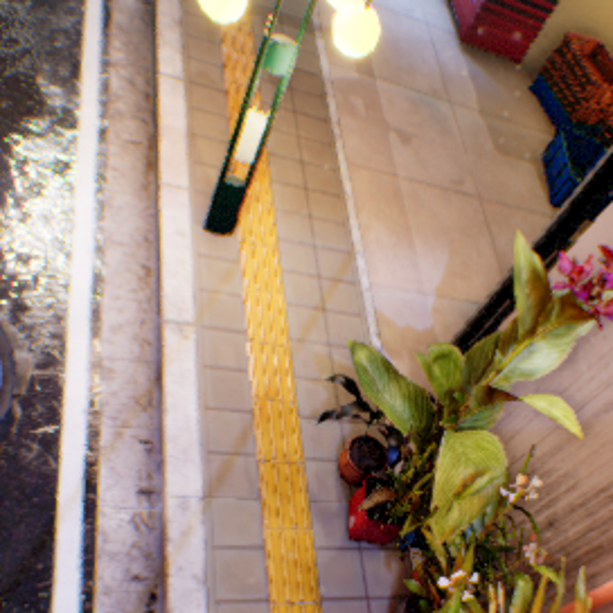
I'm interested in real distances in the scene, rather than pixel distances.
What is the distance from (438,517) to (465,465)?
0.32 meters

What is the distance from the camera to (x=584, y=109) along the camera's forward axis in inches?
351

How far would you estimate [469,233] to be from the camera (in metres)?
7.35

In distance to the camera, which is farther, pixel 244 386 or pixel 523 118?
pixel 523 118

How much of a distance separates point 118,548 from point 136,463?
0.61 meters

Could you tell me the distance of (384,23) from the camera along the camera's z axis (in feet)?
30.5

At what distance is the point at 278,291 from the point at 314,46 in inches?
142

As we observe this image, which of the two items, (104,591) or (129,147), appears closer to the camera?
(104,591)

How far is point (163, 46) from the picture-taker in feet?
24.2

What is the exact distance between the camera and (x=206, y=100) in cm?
711

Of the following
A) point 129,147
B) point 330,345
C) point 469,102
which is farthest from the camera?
point 469,102

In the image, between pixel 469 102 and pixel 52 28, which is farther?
pixel 469 102

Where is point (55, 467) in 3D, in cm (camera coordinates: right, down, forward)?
(-156, 104, 459)

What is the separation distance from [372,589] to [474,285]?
3.34 meters

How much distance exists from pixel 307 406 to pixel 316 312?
0.93 meters

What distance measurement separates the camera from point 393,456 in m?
4.25

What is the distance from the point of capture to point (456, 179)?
7852 millimetres

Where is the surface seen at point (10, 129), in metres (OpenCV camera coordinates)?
(-2.28, -1.29, 6.32)

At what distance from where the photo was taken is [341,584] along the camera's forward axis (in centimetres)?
445

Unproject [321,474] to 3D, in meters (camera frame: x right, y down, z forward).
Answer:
(0.11, 1.20, 4.95)

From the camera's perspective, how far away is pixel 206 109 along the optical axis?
7.04 metres

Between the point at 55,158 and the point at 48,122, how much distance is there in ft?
1.33

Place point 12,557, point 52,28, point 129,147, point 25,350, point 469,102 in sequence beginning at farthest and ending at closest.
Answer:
point 469,102, point 52,28, point 129,147, point 25,350, point 12,557
